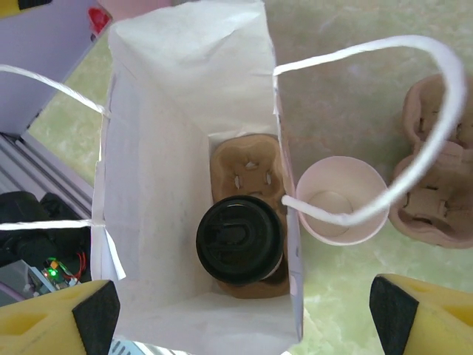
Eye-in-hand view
Suppose the lidless cup at (x=341, y=203) is pushed on its right side, camera view. Does it slide toward the brown cup carrier at (x=247, y=170)? yes
If the brown cup carrier at (x=247, y=170) were turned to face toward the lidless cup at (x=341, y=203), which way would it face in the image, left or right? right
If the items were listed from top to bottom as they appear in the image, would the takeout coffee at (x=239, y=239) come after the brown cup carrier at (x=247, y=170)? yes
First claim: the takeout coffee at (x=239, y=239) is closer to the camera than the brown cup carrier at (x=247, y=170). Second claim: the brown cup carrier at (x=247, y=170) is closer to the camera than the takeout coffee at (x=239, y=239). Which should be accepted, the first claim or the second claim? the first claim
If you swept your eyes up from the bottom edge of the picture, which of the takeout coffee at (x=239, y=239) or the brown cup carrier at (x=247, y=170) would you come to first? the takeout coffee
